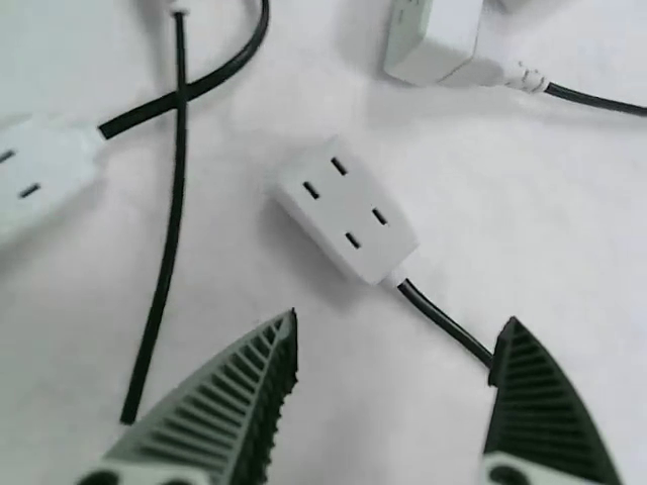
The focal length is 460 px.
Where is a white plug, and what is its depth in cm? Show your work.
Location: (327, 189)
Endpoints: (298, 158), (397, 268)
Size in the image = sqrt((397 - 298)^2 + (268 - 158)^2) = 148 px
Physical size ≈ 5.4 cm
Depth = focal length * physical size / size in the image = 460 * 5.4 / 148 = 16.8 cm
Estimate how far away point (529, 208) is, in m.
0.201
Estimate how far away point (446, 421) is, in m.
0.193
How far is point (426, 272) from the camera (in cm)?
19.3
